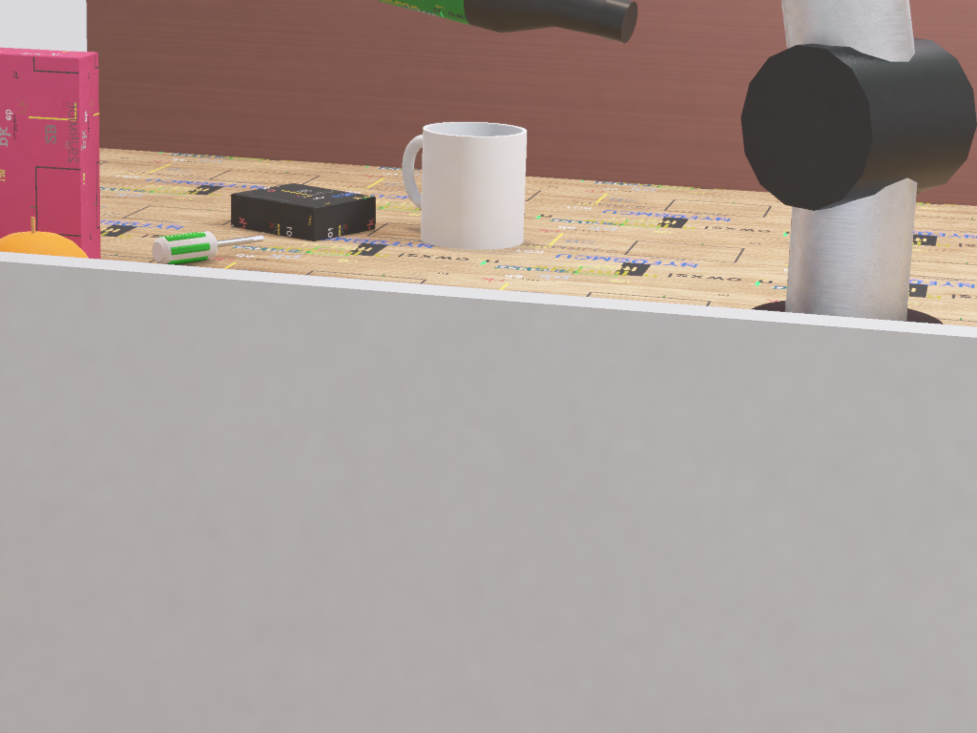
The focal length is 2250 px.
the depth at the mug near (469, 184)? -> About 1.8 meters
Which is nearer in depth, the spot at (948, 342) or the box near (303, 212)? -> The spot at (948, 342)
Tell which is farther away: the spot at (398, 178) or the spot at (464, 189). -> The spot at (398, 178)
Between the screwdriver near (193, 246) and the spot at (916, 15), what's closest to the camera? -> The screwdriver near (193, 246)
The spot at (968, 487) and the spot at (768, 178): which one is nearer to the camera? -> The spot at (968, 487)
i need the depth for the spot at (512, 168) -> About 1.8 meters
